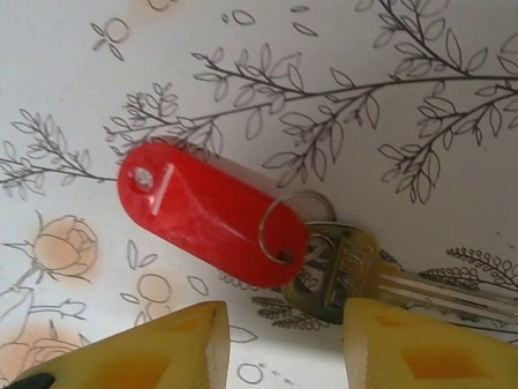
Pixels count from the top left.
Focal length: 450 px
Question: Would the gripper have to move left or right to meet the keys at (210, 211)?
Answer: Easy: left.

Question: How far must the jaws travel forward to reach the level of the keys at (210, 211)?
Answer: About 1.8 centimeters along the axis.

